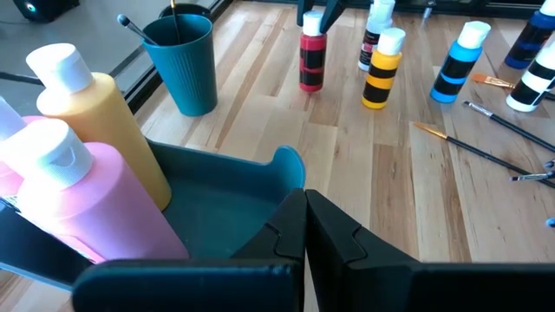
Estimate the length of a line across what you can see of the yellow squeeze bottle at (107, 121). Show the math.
True span ~ 12.0 cm
Edge pixels: (28, 55), (157, 163)
Span in pixels = sqrt((157 - 28)**2 + (163 - 55)**2) = 168 px
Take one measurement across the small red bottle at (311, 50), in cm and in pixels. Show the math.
True span ~ 3.1 cm
Edge pixels: (300, 50), (325, 52)
Span in pixels = sqrt((325 - 300)**2 + (52 - 50)**2) = 25 px
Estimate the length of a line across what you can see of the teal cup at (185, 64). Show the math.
True span ~ 6.5 cm
Edge pixels: (156, 67), (213, 63)
Span in pixels = sqrt((213 - 156)**2 + (67 - 63)**2) = 57 px
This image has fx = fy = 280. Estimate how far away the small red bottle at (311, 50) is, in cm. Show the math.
Distance from the camera = focal length * true span / span in pixels = 280 * 3.1 / 25 = 34.7 cm
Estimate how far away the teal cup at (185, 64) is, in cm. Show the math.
Distance from the camera = focal length * true span / span in pixels = 280 * 6.5 / 57 = 31.9 cm
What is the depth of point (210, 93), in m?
0.365
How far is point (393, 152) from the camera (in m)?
0.328
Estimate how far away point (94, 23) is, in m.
2.663
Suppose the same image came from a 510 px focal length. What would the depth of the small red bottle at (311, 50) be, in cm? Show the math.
Distance from the camera = focal length * true span / span in pixels = 510 * 3.1 / 25 = 63.2 cm
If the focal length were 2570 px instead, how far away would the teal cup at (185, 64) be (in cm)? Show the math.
Distance from the camera = focal length * true span / span in pixels = 2570 * 6.5 / 57 = 293.1 cm
